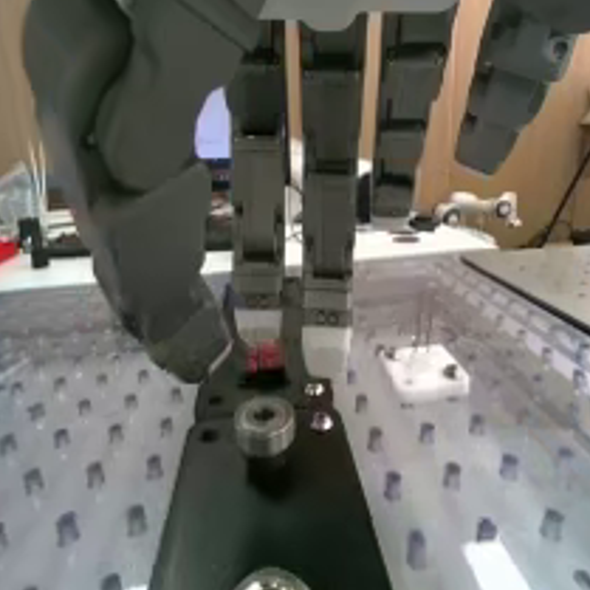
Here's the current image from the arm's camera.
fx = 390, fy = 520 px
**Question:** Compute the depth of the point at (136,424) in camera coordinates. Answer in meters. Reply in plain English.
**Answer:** The z-distance from the camera to the point at (136,424) is 0.192 meters.

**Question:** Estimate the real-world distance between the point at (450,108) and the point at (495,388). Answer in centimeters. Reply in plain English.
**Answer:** From the point at (450,108) to the point at (495,388) it is 277.6 centimeters.

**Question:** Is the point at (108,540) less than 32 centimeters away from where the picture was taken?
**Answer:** Yes

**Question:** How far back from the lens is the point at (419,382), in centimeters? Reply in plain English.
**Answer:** Along the camera's viewing axis, the point at (419,382) is 19.6 centimeters out.

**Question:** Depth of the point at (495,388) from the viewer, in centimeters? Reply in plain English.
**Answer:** Relative to the camera, the point at (495,388) sits at a depth of 20.0 centimeters.

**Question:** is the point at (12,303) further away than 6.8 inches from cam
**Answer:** Yes

